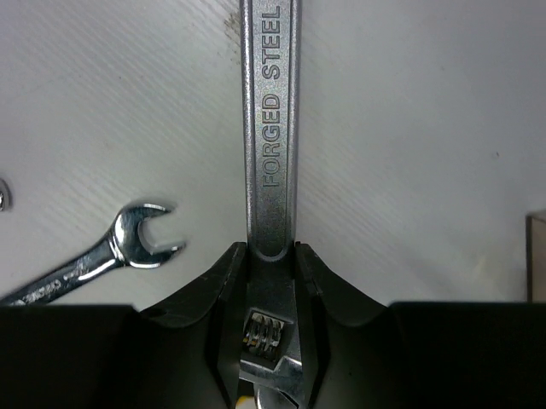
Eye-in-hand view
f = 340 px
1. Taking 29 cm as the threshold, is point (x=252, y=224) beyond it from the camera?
No
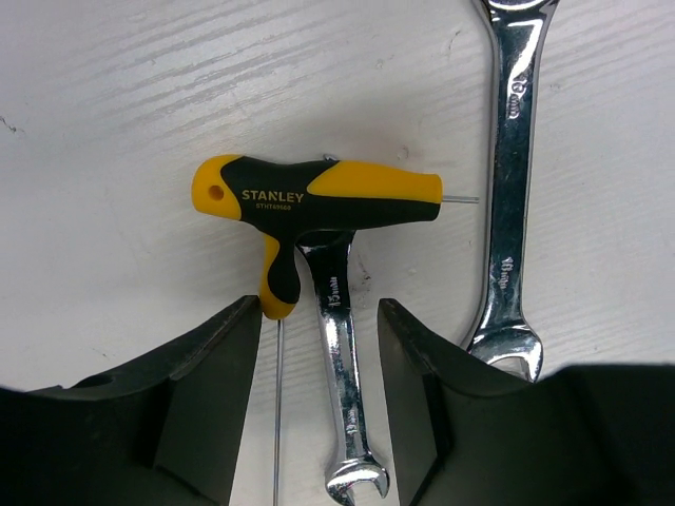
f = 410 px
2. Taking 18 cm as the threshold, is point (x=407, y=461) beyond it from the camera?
No
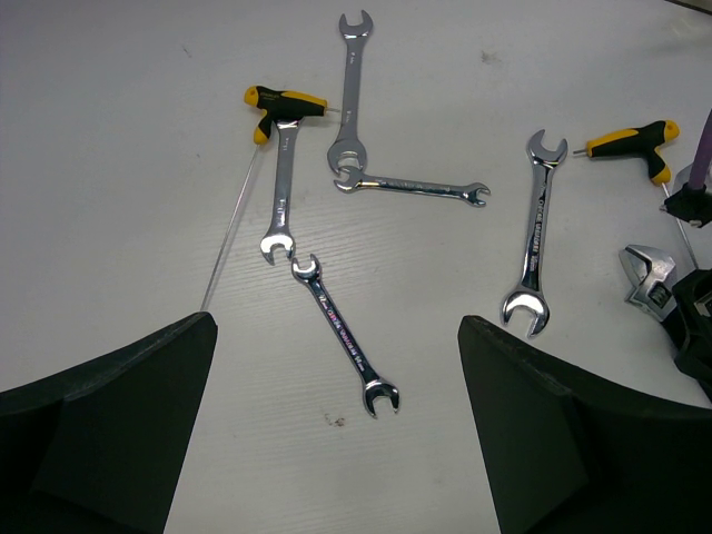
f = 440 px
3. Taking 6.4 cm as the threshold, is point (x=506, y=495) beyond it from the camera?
Yes
